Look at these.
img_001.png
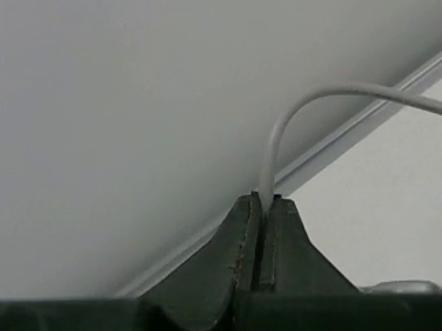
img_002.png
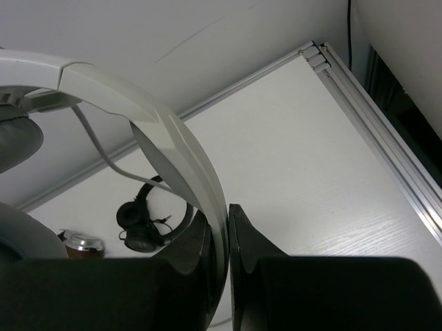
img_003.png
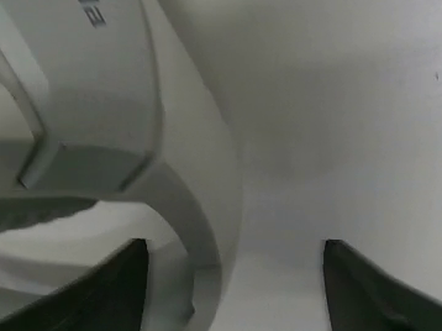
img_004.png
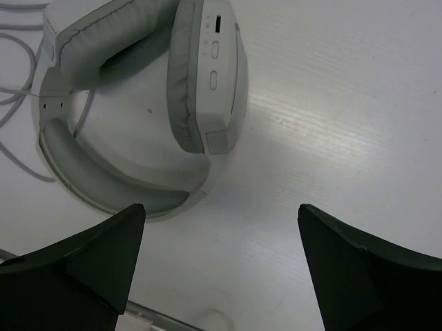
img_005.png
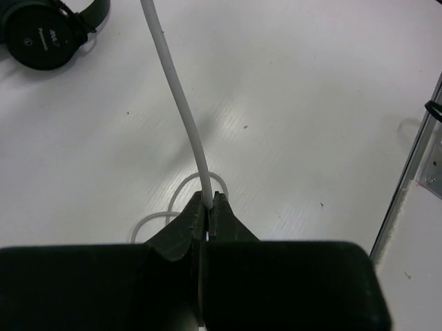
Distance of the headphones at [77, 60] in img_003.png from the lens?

9.7cm.

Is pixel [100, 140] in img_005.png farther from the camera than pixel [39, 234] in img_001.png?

No.

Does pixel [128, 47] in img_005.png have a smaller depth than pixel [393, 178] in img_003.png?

No.

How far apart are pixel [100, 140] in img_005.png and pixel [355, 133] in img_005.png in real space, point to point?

33.1cm.

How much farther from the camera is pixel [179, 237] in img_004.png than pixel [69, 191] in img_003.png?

18.9cm.

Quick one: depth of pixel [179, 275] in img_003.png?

17.3cm.

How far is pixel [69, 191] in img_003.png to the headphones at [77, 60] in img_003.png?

2.9cm.

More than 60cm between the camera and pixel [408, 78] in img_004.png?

No.

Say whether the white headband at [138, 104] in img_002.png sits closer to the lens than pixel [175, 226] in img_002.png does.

Yes.

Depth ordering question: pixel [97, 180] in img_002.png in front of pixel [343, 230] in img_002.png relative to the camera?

No.

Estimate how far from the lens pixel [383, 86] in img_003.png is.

15.0cm.

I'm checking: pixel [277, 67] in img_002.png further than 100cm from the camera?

No.

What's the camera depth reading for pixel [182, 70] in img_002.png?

61.4cm.

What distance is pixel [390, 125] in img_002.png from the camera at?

51.3cm.

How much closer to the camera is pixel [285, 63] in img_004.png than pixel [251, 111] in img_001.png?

31.1cm.

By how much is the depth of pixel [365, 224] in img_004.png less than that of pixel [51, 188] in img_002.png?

51.1cm.

